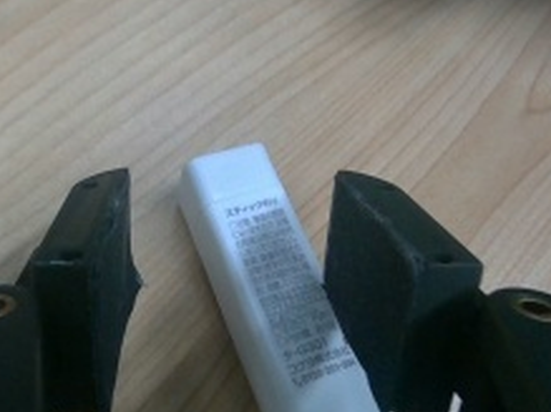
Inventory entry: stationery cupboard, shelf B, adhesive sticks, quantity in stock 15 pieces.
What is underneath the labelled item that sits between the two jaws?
A wood-grain tabletop
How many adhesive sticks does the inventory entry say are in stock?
15 pieces
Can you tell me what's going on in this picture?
A white glue stick with Japanese printing lies on a wood-grain surface between the two dark jaws of a gripper.
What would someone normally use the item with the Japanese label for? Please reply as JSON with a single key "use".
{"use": "gluing paper and similar materials together"}
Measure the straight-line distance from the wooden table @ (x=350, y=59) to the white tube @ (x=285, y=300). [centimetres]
about 9.0 cm
